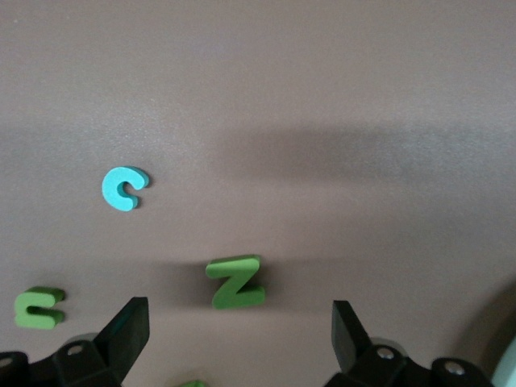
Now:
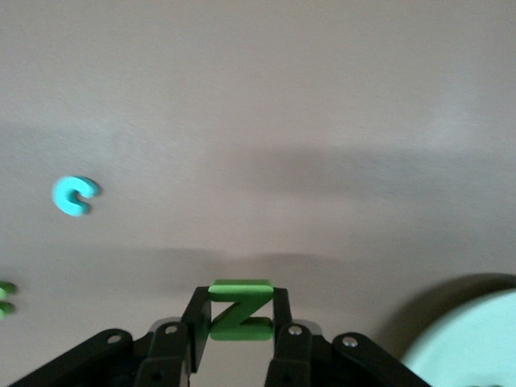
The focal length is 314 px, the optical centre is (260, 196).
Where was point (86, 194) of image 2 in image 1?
[137, 186]
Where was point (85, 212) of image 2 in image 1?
[135, 206]
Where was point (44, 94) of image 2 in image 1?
[86, 78]
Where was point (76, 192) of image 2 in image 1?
[126, 184]
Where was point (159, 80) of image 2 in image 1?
[212, 53]
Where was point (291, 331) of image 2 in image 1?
on the gripper
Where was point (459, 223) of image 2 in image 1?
out of view
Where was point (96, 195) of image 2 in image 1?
[147, 186]
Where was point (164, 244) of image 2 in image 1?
[224, 237]
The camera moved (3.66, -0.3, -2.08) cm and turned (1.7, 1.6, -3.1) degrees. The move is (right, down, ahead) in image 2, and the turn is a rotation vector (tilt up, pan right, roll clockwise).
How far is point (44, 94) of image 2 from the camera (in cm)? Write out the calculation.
Match in image 1: (86, 78)
Lens distortion: small
Without the rotation = (86, 78) rotated by (-1.7, -1.6, 3.1) degrees = (83, 77)
Disparity in x = 83 − 44 = 39 px
Pixels from centre = 83 − 260 = -177 px
Depth = (focal length × move right − pixels from centre × move ahead) / disparity = (314 × 3.66 − (-177) × (-2.08)) / 39 = (1149.24 − 368.16) / 39 = 781.08 / 39 = 20.0 cm
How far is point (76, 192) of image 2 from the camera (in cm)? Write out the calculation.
Match in image 1: (126, 184)
Lens distortion: small
Without the rotation = (126, 184) rotated by (-1.7, -1.6, 3.1) degrees = (116, 186)
Disparity in x = 116 − 76 = 40 px
Pixels from centre = 116 − 260 = -144 px
Depth = (focal length × move right − pixels from centre × move ahead) / disparity = (314 × 3.66 − (-144) × (-2.08)) / 40 = (1149.24 − 299.52) / 40 = 849.72 / 40 = 21.2 cm
